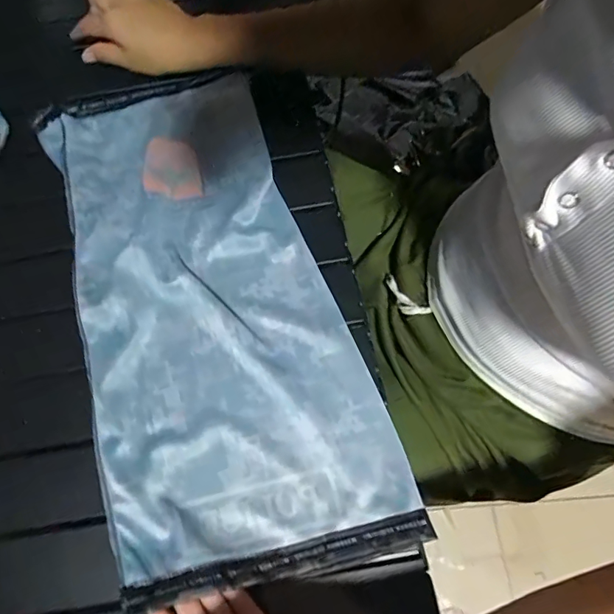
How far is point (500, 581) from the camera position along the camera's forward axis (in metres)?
0.688

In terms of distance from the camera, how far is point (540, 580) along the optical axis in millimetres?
700

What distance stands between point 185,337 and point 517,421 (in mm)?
290

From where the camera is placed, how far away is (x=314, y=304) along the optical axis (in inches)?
14.66

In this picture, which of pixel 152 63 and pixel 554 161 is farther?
pixel 152 63

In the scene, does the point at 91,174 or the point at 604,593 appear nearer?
the point at 604,593

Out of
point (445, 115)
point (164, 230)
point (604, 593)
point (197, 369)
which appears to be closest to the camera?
point (604, 593)

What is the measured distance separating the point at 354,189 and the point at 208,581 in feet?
1.296

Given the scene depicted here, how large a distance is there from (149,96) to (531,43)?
13.37 inches

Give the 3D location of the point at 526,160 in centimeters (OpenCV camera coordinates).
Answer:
(11.9, -8.0, 26.0)

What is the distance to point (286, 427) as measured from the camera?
0.340 meters

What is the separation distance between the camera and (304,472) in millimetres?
329

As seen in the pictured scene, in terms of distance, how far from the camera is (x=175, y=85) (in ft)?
1.452

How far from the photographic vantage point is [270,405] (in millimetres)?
347

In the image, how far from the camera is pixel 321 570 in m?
0.304

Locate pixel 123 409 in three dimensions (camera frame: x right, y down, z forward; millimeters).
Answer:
(-148, 82, 334)

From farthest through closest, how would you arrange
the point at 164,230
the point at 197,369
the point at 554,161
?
the point at 164,230 > the point at 197,369 > the point at 554,161

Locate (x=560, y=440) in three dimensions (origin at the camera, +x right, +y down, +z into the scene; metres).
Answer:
(0.208, 0.112, 0.385)

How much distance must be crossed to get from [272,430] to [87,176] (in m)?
0.291

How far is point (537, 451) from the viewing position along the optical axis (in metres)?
0.391

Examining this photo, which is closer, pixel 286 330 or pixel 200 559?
pixel 200 559

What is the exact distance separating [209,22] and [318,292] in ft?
0.899

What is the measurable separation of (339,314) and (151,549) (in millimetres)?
227
